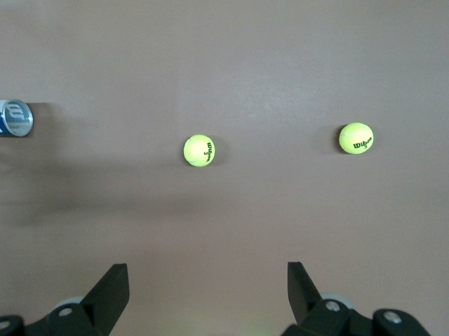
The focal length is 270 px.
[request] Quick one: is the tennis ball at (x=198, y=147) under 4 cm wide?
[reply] no
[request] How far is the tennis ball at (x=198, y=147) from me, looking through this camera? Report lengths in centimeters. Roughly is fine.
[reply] approximately 56 cm
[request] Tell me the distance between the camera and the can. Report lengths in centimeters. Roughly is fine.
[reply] approximately 57 cm
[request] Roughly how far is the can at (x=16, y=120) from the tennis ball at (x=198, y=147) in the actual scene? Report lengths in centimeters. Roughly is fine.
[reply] approximately 39 cm
